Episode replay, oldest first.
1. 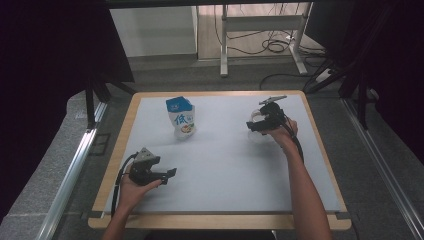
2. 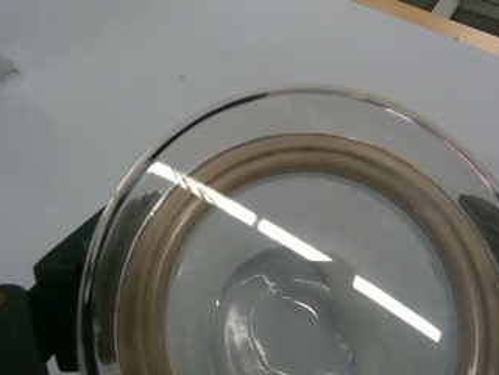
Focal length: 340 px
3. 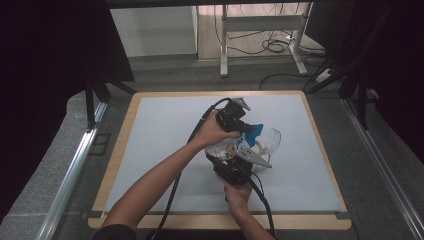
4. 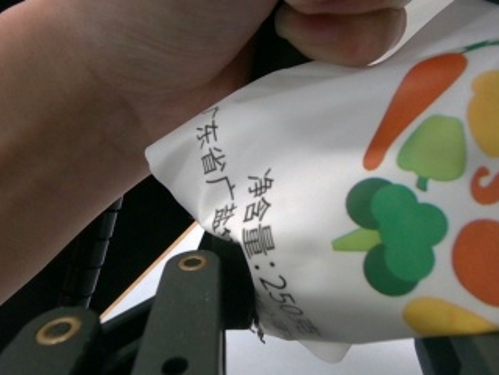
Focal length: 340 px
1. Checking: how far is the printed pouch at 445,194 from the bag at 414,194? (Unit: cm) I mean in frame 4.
0.5
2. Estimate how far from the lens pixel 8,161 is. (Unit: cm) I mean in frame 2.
20.6
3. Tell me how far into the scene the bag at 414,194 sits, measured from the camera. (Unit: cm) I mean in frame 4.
6.1
